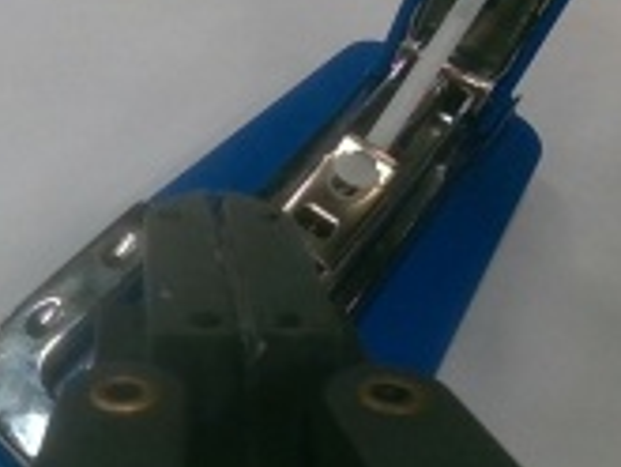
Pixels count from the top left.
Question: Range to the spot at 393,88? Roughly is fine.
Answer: Roughly 5 inches.

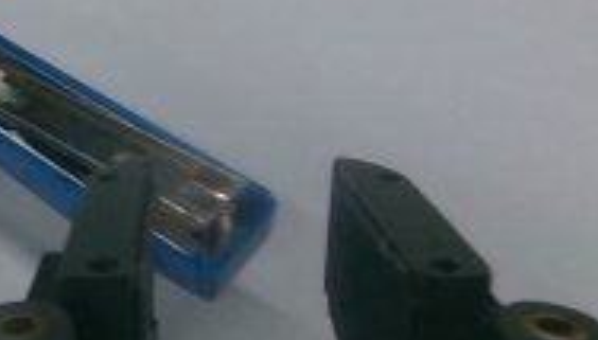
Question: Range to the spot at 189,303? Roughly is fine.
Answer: Roughly 6 inches.

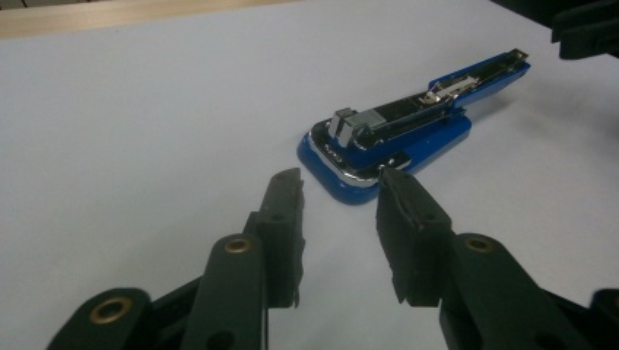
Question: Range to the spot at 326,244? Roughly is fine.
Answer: Roughly 6 inches.

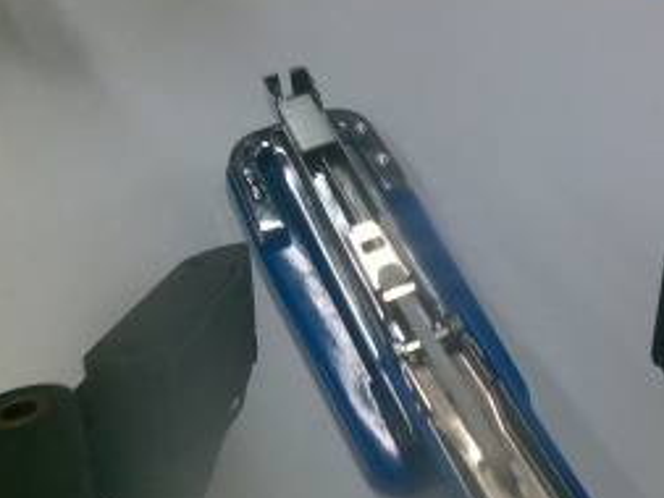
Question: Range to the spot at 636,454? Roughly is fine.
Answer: Roughly 6 inches.

